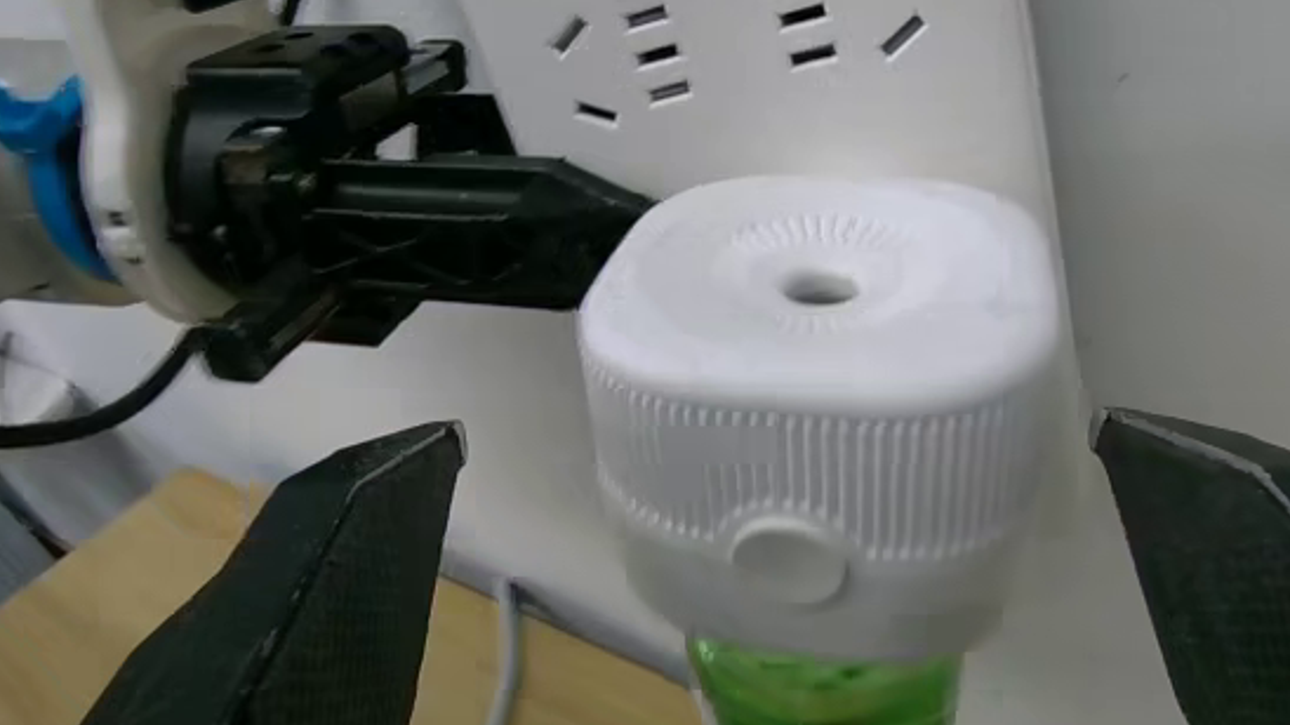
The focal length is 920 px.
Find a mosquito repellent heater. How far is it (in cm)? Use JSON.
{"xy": [818, 403], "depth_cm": 9.0}
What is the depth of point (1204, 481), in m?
0.082
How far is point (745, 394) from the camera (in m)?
0.092
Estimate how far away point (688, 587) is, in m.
0.108
